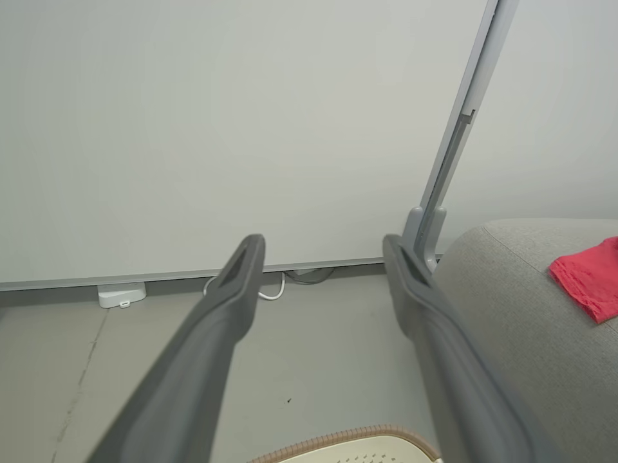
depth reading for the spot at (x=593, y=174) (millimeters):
927
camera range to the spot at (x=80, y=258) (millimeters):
652
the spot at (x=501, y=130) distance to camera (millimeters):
749
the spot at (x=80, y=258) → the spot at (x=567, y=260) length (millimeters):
854
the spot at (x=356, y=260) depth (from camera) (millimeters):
856
